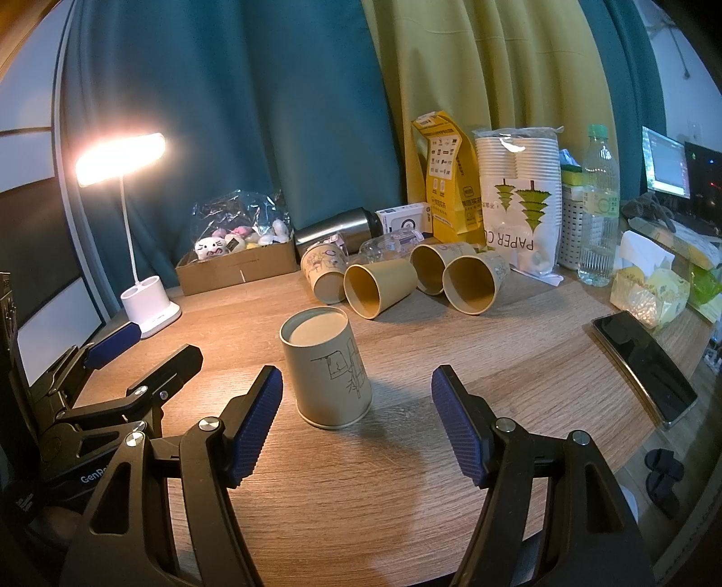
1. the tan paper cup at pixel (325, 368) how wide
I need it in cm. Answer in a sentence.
The real-world width of the tan paper cup at pixel (325, 368) is close to 5.7 cm.
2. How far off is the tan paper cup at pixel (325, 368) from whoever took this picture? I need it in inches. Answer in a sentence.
The distance from the camera to the tan paper cup at pixel (325, 368) is 7.7 in.
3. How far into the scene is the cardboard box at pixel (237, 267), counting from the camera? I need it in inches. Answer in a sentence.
The camera is separated from the cardboard box at pixel (237, 267) by 20.5 in.
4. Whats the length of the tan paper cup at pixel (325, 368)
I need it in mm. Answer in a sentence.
Tip to tip, the tan paper cup at pixel (325, 368) measures about 105 mm.
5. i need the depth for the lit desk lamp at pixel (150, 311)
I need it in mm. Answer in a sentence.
The camera sees the lit desk lamp at pixel (150, 311) at a depth of 418 mm.
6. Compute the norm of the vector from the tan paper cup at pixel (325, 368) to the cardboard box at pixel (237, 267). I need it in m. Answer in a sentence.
distance from the tan paper cup at pixel (325, 368) to the cardboard box at pixel (237, 267) is roughly 0.408 m
